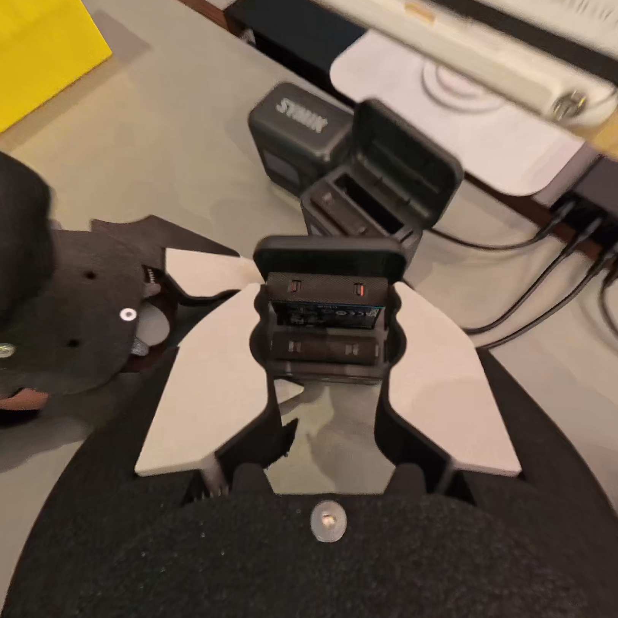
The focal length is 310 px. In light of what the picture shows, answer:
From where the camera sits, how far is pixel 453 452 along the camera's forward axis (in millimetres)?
62

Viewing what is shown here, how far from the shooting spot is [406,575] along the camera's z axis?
0.043 m

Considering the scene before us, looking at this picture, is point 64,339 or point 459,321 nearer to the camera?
point 64,339

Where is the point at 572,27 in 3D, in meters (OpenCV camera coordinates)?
(0.114, -0.121, 0.123)

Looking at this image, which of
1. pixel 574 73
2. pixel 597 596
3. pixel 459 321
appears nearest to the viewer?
pixel 597 596

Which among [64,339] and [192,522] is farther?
[64,339]

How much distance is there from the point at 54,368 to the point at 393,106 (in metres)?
0.307

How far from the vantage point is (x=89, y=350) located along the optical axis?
13.9 centimetres

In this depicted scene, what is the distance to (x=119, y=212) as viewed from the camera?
10.99 inches

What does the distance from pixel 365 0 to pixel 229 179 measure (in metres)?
0.161

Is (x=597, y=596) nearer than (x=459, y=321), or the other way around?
(x=597, y=596)

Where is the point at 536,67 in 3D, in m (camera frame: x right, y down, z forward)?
(0.103, -0.109, 0.130)

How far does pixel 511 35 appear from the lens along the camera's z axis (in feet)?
0.450

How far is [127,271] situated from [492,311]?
225 mm

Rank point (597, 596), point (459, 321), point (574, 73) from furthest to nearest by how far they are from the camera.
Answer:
point (459, 321) → point (574, 73) → point (597, 596)

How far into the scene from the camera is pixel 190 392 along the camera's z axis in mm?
79

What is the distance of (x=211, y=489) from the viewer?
6.6 cm

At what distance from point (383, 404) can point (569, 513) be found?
0.123 ft

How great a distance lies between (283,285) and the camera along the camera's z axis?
142mm

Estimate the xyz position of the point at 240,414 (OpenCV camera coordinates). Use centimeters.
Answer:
(-1.6, 2.4, 7.3)

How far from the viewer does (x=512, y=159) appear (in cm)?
23.8

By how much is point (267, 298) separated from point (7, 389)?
0.344ft
